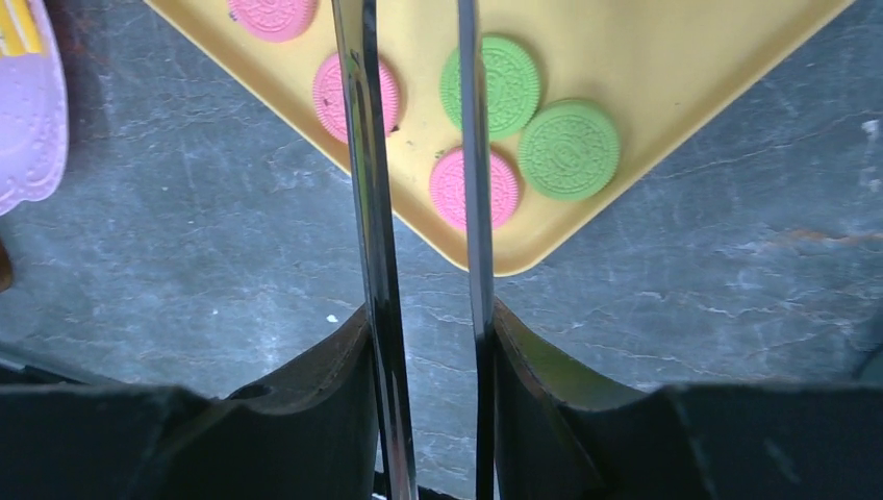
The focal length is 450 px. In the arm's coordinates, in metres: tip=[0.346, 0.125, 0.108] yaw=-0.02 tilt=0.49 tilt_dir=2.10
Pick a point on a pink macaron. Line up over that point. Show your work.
Pink macaron: at (446, 179)
Spot straight below the gripper: (484, 204)
Gap right in the picture ≈ -0.018 m
Gap up in the picture ≈ 0.015 m
Picture right, in the arm's axes = (cos(yaw), sin(yaw)) = (cos(-0.02), sin(-0.02)) = (1.000, -0.020)
Picture up, in the arm's axes = (-sin(yaw), cos(yaw)) = (0.020, 1.000)
Move = gap right × picture right + gap up × picture up = -0.018 × (1.000, -0.020) + 0.015 × (0.020, 1.000) = (-0.018, 0.015) m
Goal = tip + move = (0.346, 0.125) + (-0.018, 0.015) = (0.328, 0.140) m
Length of the move = √((-0.018)² + 0.015²) = 0.023 m
Lined up before moving (within 0.02 m)? 0.023 ≥ 0.02, so no
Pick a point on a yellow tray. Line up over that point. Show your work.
Yellow tray: at (660, 57)
Spot straight below the gripper: (484, 204)
Gap right in the picture ≈ 0.070 m
Gap up in the picture ≈ 0.072 m
Picture right, in the arm's axes = (cos(yaw), sin(yaw)) = (cos(-0.02), sin(-0.02)) = (1.000, -0.020)
Picture up, in the arm's axes = (-sin(yaw), cos(yaw)) = (0.020, 1.000)
Move = gap right × picture right + gap up × picture up = 0.070 × (1.000, -0.020) + 0.072 × (0.020, 1.000) = (0.071, 0.071) m
Goal = tip + move = (0.346, 0.125) + (0.071, 0.071) = (0.417, 0.196) m
Length of the move = √(0.071² + 0.071²) = 0.100 m
Lined up before moving (within 0.02 m)? 0.100 ≥ 0.02, so no
